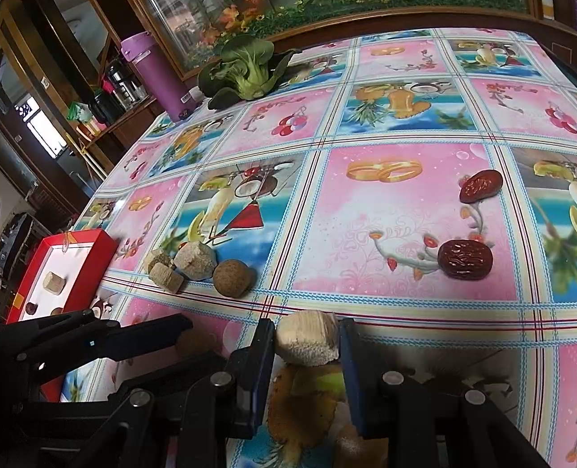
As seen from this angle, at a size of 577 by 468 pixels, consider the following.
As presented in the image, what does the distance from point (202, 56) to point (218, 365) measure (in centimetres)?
152.9

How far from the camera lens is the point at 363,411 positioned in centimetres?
6.3

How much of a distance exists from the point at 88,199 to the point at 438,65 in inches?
157.57

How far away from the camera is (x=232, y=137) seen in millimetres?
316

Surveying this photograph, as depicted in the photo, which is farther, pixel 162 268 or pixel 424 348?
pixel 162 268

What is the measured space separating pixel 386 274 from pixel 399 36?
43.7 cm

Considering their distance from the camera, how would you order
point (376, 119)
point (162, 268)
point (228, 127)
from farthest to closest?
point (228, 127) → point (376, 119) → point (162, 268)

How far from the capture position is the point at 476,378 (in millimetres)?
84

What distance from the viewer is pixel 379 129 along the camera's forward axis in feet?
0.709

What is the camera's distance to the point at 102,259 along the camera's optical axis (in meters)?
0.253

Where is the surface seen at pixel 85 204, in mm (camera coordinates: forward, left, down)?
(2947, 2723, -447)

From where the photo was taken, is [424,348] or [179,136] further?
[179,136]

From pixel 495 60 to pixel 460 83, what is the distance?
120mm

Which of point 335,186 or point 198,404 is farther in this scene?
point 335,186

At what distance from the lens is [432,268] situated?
0.126m

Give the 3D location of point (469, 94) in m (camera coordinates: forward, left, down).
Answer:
(0.211, -0.181, -0.149)

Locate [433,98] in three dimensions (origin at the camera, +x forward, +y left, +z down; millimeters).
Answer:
(224, -141, -140)

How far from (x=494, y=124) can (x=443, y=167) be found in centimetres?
8.4

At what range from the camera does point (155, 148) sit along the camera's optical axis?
44.7cm

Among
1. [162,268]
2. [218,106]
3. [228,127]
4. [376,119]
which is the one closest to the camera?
[162,268]

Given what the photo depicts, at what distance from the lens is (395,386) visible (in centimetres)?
6.7

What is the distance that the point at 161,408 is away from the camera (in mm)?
65

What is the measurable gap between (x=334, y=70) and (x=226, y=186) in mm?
262
